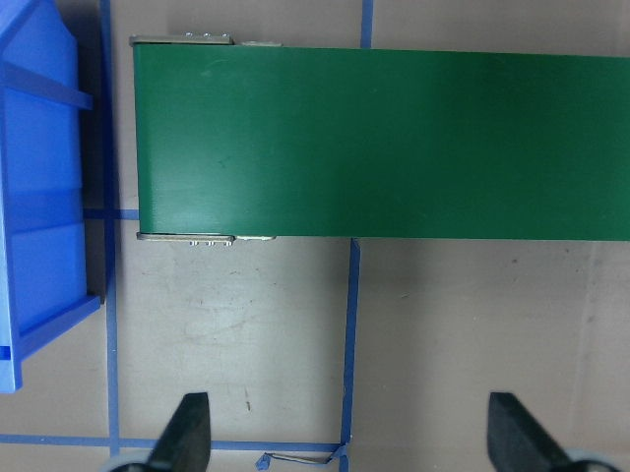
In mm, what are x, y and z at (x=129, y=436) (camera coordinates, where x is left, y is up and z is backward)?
(195, -206, -473)

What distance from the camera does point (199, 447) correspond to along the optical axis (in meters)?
0.132

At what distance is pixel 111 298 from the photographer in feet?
1.483

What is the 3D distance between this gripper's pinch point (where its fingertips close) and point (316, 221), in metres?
0.229

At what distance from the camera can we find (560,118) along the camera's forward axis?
14.67 inches

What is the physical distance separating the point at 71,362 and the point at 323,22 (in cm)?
41.5

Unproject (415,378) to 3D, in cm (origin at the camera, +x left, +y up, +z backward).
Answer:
(-10.2, -14.5, -47.2)

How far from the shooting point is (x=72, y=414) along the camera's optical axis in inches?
18.44

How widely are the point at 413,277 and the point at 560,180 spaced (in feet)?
0.518

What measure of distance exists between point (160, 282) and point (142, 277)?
0.062 ft

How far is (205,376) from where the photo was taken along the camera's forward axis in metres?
0.466

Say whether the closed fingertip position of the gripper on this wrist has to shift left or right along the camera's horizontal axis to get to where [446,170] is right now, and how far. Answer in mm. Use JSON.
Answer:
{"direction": "right", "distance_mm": 94}

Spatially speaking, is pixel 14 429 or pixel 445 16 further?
pixel 14 429

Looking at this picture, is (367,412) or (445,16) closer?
(445,16)

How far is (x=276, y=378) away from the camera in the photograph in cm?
46.8

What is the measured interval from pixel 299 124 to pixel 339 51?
0.211 feet

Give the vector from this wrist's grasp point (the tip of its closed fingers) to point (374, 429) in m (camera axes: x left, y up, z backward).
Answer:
(-0.047, -0.143, -0.318)

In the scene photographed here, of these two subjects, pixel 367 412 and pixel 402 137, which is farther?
pixel 367 412

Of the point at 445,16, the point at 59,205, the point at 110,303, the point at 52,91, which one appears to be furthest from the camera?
the point at 110,303

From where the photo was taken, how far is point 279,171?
0.372 m

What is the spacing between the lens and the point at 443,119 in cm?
37.0

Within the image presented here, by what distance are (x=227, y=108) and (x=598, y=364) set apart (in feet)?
1.466

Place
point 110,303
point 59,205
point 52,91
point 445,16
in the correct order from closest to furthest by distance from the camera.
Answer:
point 52,91, point 59,205, point 445,16, point 110,303

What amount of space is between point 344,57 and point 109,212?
0.263 metres

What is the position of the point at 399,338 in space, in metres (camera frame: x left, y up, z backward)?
(-0.083, -0.103, -0.465)

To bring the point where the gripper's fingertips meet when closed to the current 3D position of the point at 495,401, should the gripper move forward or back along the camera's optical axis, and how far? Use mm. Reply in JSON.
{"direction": "back", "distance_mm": 21}

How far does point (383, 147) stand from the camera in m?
0.372
